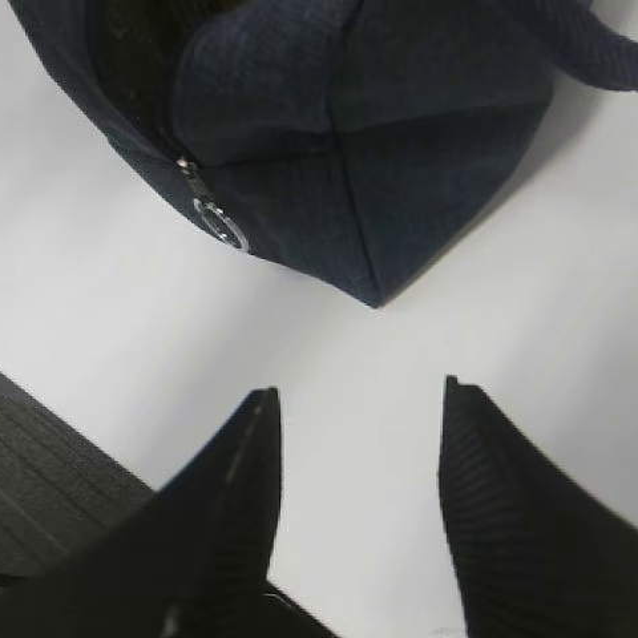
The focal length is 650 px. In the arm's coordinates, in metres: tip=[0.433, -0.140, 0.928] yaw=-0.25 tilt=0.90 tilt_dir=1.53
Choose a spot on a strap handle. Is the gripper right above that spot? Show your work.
Strap handle: at (586, 49)
Spot straight below the gripper: (455, 522)
Gap right in the picture ≈ 0.058 m
Gap up in the picture ≈ 0.105 m
Picture right, in the arm's axes = (cos(yaw), sin(yaw)) = (cos(-0.25), sin(-0.25)) = (0.969, -0.247)
Picture up, in the arm's axes = (-sin(yaw), cos(yaw)) = (0.247, 0.969)
Move = gap right × picture right + gap up × picture up = 0.058 × (0.969, -0.247) + 0.105 × (0.247, 0.969) = (0.082, 0.087) m
Goal = tip + move = (0.433, -0.140) + (0.082, 0.087) = (0.515, -0.053) m
Distance to move = √(0.082² + 0.087²) = 0.120 m
Lined up (within 0.02 m)? 0.120 ≥ 0.02, so no
